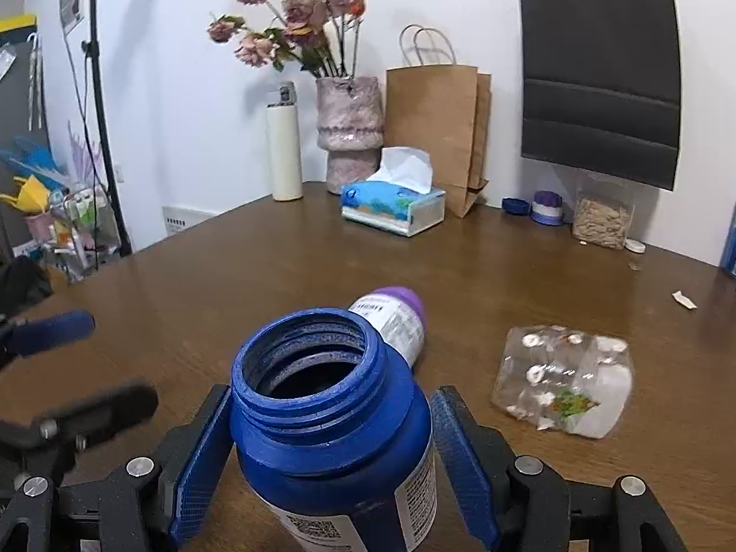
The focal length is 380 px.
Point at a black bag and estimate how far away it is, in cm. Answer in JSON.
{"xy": [601, 33], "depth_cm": 34.7}
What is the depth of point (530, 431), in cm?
23.5
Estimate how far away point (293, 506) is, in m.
0.091
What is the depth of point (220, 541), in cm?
17.7
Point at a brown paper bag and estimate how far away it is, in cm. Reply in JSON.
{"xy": [435, 104], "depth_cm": 60.1}
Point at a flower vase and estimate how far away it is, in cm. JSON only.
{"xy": [348, 104], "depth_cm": 65.4}
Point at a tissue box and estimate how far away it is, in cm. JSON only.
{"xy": [383, 205], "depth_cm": 55.3}
